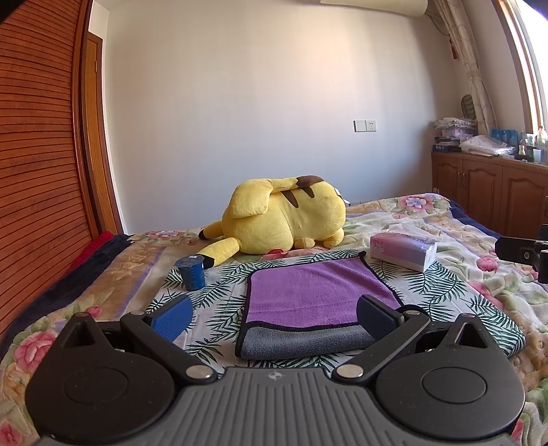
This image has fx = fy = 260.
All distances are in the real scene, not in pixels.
- So how far is the spot at (103,122) from the spot at (257,110)?
- about 120 cm
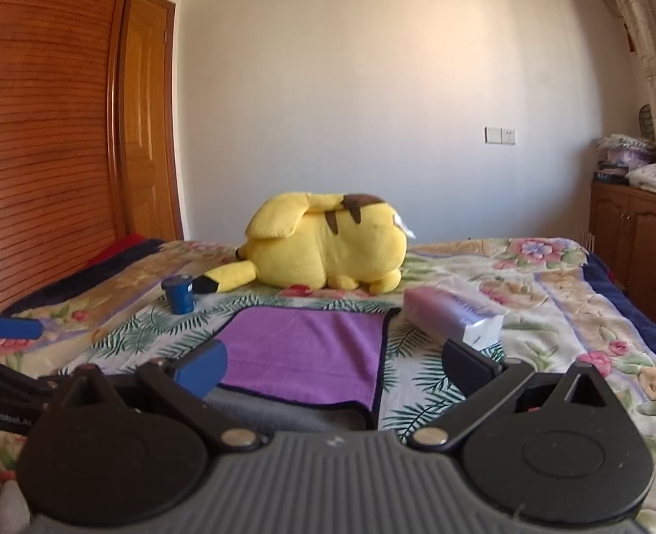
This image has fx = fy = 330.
- So how far is the spot at (434,102) from the spot at (595,132)?
- about 97 cm
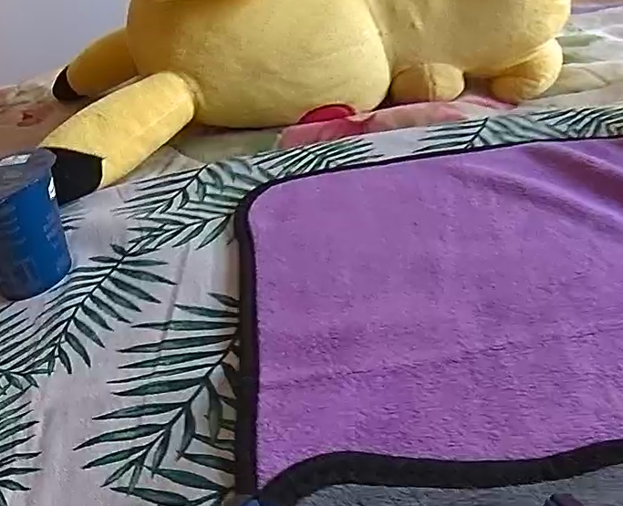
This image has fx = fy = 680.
- So how far is the spot at (487,373) from the spot at (436,155)?
- about 20 cm
